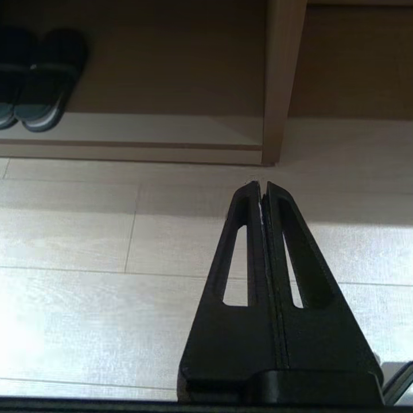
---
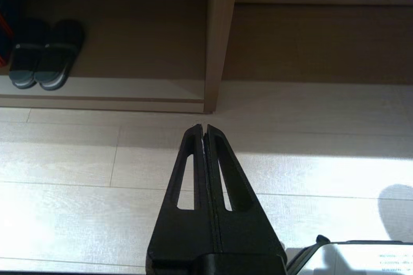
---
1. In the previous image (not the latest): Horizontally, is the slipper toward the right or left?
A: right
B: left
B
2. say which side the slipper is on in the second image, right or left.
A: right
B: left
B
